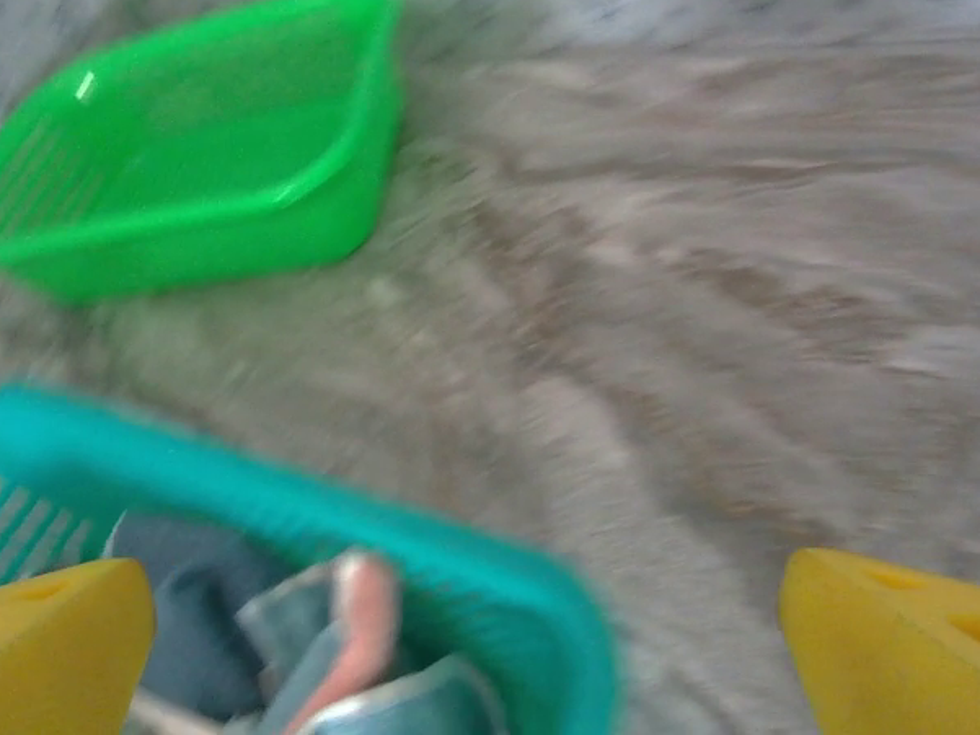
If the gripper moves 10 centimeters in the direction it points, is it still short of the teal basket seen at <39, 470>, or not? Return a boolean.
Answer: true
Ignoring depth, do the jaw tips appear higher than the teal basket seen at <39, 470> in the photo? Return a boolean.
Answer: false
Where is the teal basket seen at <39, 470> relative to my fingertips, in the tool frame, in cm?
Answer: left: 22.5 centimeters, down: 13.3 centimeters, forward: 20.8 centimeters
